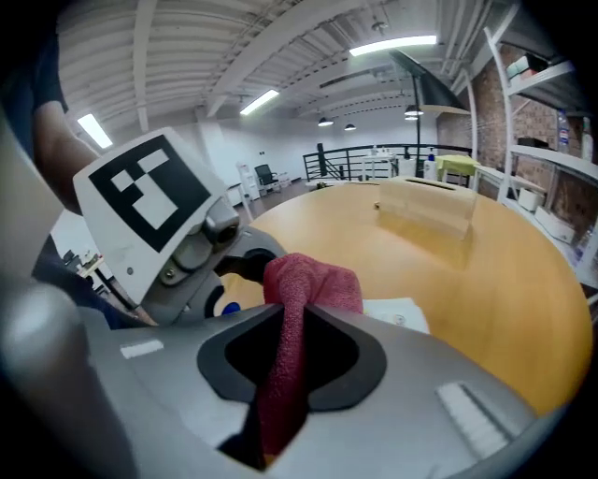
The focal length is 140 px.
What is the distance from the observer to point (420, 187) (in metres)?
0.249

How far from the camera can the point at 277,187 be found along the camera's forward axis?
449.4 cm

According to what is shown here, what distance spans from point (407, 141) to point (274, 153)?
4599mm

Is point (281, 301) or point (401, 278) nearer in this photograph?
point (281, 301)

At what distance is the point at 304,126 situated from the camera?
4.719m

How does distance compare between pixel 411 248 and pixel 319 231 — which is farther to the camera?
pixel 319 231

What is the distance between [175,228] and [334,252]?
24.4 centimetres

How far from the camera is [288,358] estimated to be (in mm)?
81

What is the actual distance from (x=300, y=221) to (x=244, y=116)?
488.1cm

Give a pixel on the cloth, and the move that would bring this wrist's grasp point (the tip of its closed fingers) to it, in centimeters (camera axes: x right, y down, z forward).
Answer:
(314, 280), offset (2.2, -1.5, 0.8)

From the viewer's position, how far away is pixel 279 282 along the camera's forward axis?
0.113m

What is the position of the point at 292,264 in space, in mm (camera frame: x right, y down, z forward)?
(-3, 26, 120)

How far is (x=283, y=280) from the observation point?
113mm

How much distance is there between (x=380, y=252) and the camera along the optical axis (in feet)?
0.751

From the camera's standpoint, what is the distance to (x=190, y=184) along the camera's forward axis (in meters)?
0.072

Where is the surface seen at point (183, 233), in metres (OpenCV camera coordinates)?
(-0.064, -0.001, 0.067)

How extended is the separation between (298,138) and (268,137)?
1.264 metres

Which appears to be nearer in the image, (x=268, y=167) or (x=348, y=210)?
(x=348, y=210)
